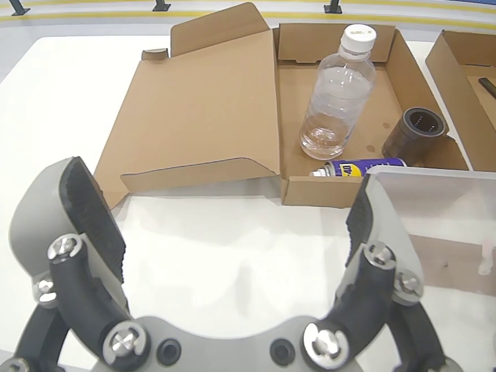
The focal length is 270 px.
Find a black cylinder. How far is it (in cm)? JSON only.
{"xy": [420, 127], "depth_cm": 35.0}
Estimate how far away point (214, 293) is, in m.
0.303
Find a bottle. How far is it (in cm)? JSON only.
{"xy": [347, 75], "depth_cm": 27.9}
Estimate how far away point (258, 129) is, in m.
0.356
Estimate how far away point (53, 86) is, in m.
0.530
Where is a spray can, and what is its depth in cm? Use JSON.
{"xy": [337, 167], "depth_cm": 33.4}
